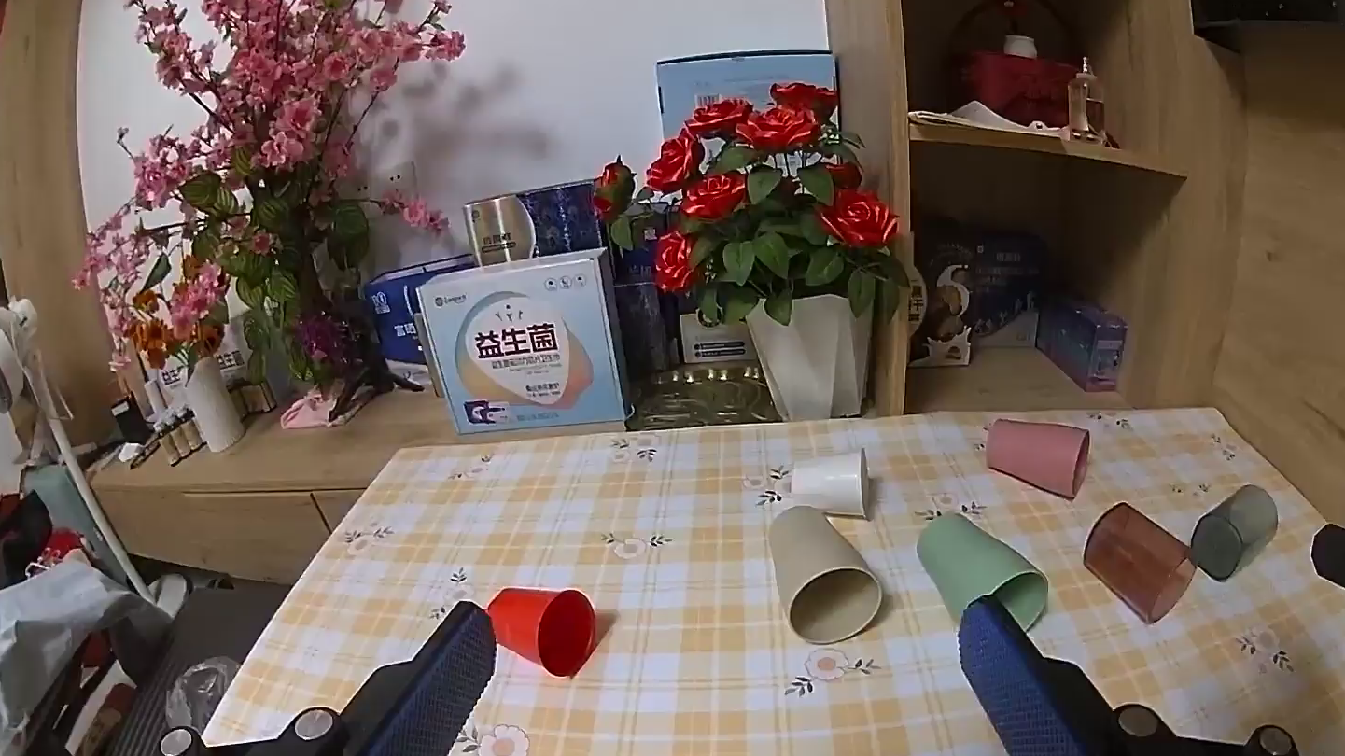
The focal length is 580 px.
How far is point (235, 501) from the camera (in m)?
0.77
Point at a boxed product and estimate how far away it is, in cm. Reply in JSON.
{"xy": [528, 350], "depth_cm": 75.2}
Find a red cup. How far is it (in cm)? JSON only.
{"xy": [549, 627], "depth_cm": 39.9}
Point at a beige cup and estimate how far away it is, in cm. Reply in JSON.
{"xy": [813, 573], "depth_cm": 38.4}
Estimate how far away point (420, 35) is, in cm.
63.7
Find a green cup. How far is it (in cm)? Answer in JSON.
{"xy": [969, 565], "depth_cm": 38.4}
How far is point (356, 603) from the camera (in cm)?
46.3
